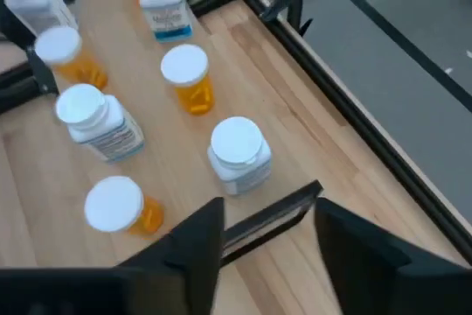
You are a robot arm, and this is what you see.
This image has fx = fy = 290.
Judging by the photo, is the white bottle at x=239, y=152 more to the left or more to the right than the round white cap at x=59, y=40?
[A] right
[B] left
[A] right
Should the round white cap at x=59, y=40 go down or up in the frame in order to reach the white bottle?
[A] up
[B] down
[B] down
